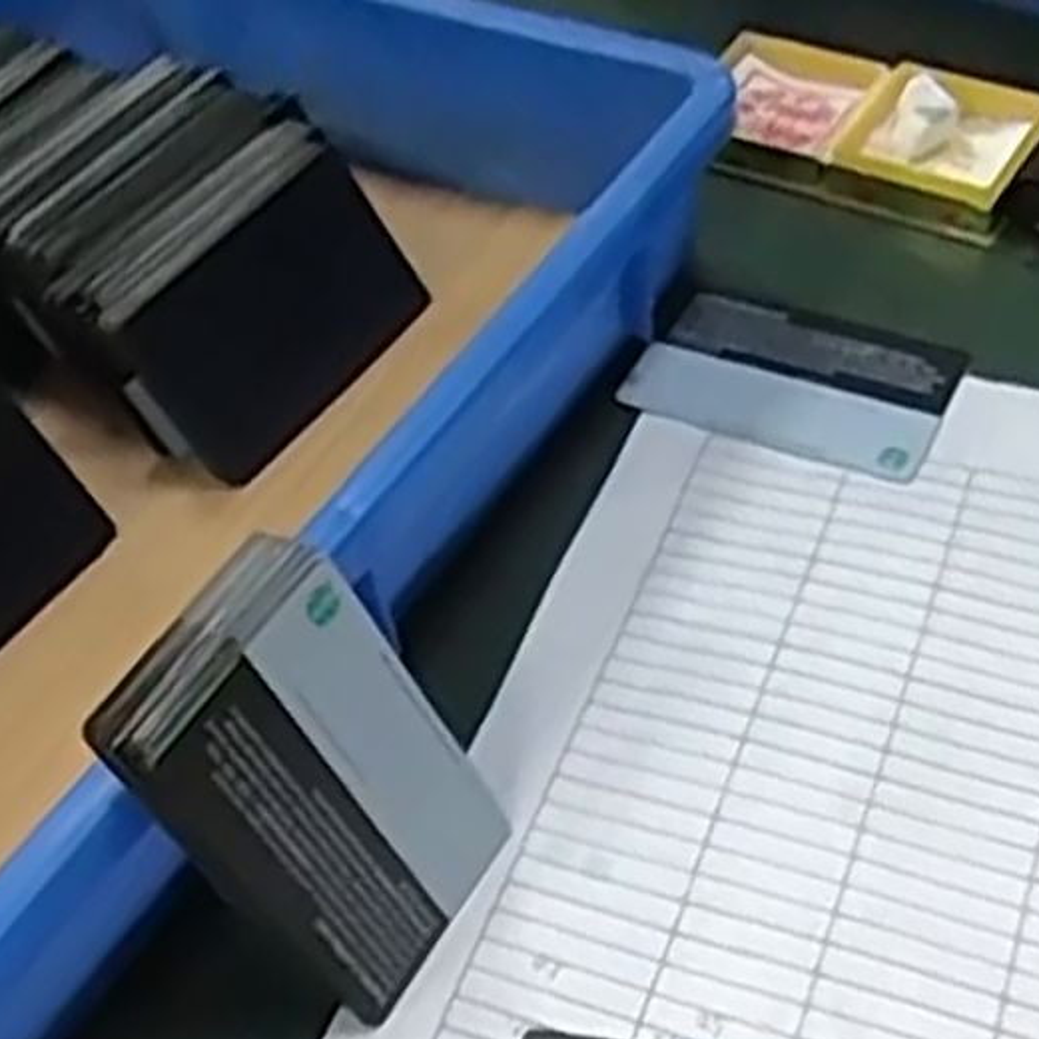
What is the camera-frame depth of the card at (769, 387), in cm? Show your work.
Edge pixels: (649, 345), (940, 423)
True size across the view ≈ 8.3 cm
Size in pixels = √((940 - 649)² + (423 - 345)²) = 301 px
Focal length ≈ 1580 px
Depth = focal length · true size / size in pixels = 1580 · 8.3 / 301 = 43.6 cm
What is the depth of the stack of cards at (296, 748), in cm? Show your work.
Edge pixels: (172, 623), (460, 909)
True size across the view ≈ 8.1 cm
Size in pixels = √((460 - 172)² + (909 - 623)²) = 406 px
Depth = focal length · true size / size in pixels = 1580 · 8.1 / 406 = 31.5 cm
